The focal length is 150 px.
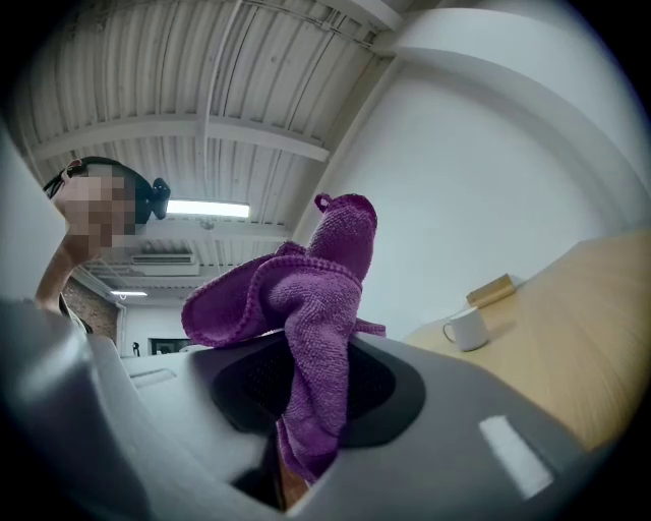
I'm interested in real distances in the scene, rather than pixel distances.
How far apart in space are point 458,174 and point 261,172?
202.1 centimetres

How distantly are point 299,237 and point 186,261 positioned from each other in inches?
94.94

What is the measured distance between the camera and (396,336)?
101.7cm

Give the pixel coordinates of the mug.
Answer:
[465, 329]

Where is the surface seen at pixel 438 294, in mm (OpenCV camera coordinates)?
(673, 235, 769)

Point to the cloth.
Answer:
[304, 327]

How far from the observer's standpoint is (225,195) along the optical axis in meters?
1.88

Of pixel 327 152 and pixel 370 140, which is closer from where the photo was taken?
pixel 370 140

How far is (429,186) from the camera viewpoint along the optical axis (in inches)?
31.64

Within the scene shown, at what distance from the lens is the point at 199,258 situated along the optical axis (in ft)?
9.47

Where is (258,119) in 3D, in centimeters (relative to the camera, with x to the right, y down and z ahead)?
(-67.4, -139.3, 121.4)

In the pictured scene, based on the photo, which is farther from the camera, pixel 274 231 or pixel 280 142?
pixel 274 231

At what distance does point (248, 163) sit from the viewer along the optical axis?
1612 millimetres

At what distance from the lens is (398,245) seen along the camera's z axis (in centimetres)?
102.9

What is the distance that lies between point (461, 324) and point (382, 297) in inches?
36.21

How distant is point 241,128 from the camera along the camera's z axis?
3.480 feet

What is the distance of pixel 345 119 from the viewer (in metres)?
1.27

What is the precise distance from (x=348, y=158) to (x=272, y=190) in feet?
3.90
